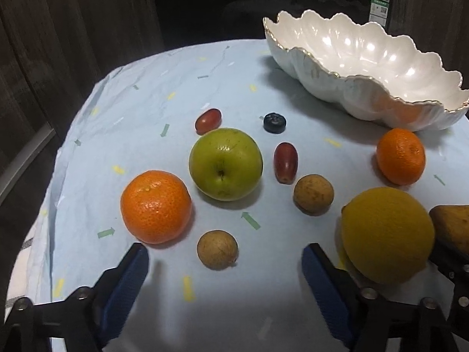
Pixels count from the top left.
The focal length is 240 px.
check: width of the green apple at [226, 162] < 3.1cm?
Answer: nope
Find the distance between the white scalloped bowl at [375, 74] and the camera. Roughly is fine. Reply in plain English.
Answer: The camera sees the white scalloped bowl at [375, 74] at a depth of 27cm.
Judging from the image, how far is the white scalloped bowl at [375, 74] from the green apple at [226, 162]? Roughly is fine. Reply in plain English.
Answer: In the real scene, the white scalloped bowl at [375, 74] and the green apple at [226, 162] are separated by 31cm, point to point.
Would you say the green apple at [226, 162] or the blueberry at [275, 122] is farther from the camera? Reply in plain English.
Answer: Between the green apple at [226, 162] and the blueberry at [275, 122], the more distant from the lens is the blueberry.
